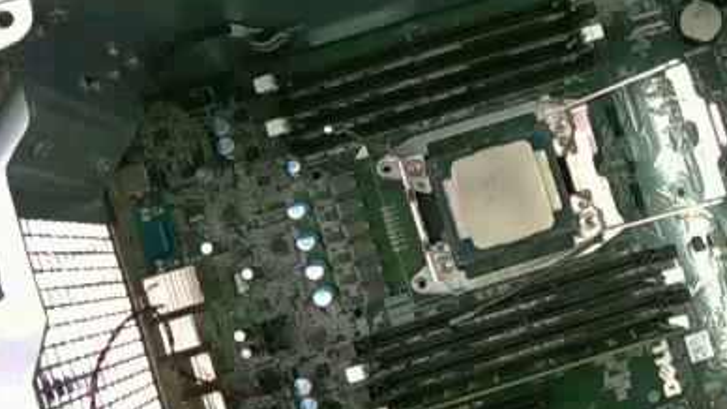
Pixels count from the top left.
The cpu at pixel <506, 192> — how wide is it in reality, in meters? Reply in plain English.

The cpu at pixel <506, 192> is roughly 0.047 meters across.

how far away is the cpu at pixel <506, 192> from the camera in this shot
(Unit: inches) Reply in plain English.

The depth of the cpu at pixel <506, 192> is 14.0 inches.

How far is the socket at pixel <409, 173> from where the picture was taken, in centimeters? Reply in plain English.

Seen from the camera, the socket at pixel <409, 173> lies at a depth of 35.8 centimeters.

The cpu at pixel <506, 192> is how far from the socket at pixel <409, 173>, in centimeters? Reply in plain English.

The distance from the socket at pixel <409, 173> to the cpu at pixel <506, 192> is 4.7 centimeters.

